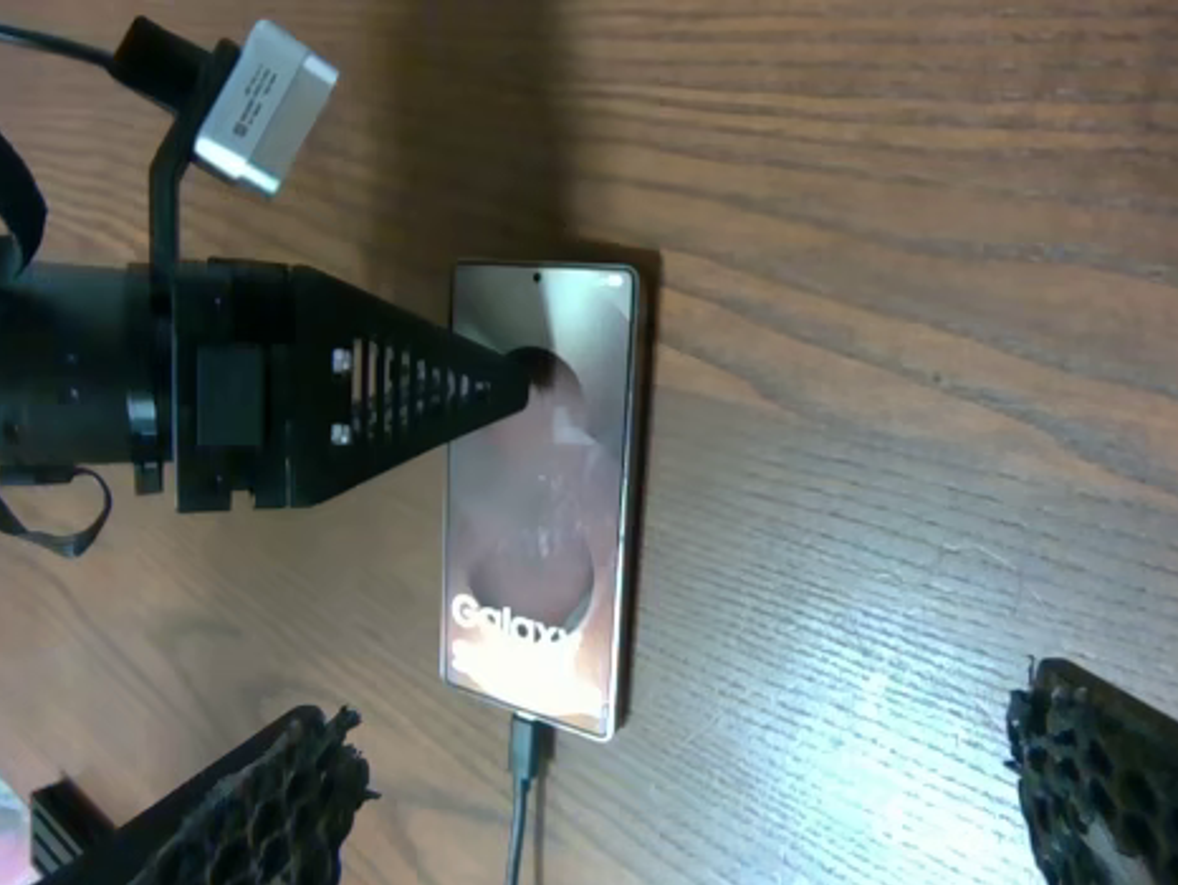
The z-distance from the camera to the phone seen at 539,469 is 0.29 metres.
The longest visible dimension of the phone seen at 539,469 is 0.16 metres.
